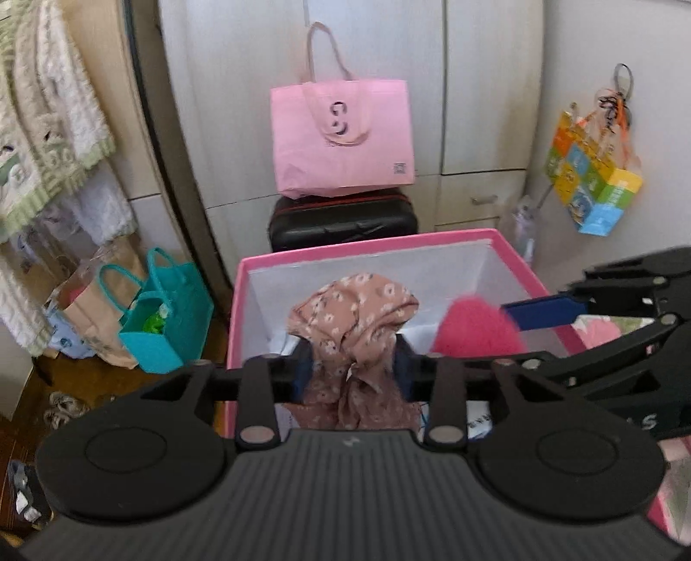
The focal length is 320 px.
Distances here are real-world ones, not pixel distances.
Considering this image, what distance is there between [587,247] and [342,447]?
0.979 m

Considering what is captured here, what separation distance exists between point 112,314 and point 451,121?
1156 mm

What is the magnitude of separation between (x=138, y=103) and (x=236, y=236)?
1.770ft

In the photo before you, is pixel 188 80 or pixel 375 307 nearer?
pixel 375 307

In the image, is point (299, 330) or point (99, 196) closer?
point (299, 330)

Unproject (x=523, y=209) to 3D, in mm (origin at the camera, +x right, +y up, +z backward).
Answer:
(609, 209, -1003)

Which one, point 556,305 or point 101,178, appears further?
point 101,178

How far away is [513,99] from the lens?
808 mm

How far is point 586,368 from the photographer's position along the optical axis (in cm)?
8.6

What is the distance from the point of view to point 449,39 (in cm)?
67.1

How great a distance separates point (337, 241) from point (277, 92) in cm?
38.6

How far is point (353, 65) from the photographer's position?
69.3 centimetres

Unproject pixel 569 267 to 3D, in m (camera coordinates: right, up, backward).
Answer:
(0.687, 0.005, -0.839)

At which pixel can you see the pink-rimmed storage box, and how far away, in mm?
(432,242), 248 mm

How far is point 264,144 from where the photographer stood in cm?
78.3

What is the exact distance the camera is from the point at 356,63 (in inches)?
27.14

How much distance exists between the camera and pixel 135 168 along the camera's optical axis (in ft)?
2.746

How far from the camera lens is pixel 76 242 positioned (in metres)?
0.908
